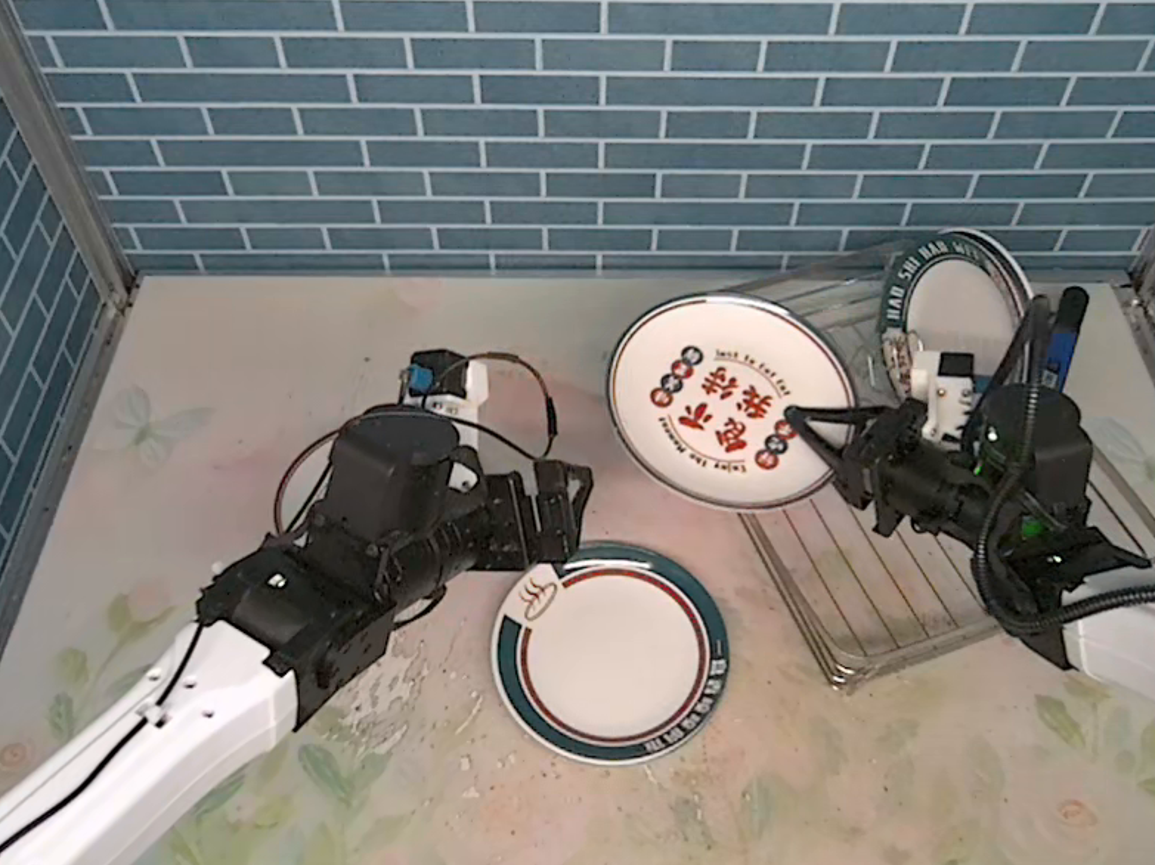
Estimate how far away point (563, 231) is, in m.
1.23
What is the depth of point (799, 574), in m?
0.99
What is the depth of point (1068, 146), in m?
1.14
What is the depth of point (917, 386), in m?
0.84
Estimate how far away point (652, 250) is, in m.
1.25
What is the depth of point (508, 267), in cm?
127.0
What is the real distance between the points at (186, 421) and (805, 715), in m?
0.67
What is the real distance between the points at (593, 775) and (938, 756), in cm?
28.5
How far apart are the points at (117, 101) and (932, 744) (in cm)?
97.1
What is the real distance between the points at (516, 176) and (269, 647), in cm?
71.1
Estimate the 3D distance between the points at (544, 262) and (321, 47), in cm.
35.3
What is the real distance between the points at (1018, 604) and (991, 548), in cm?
3.8
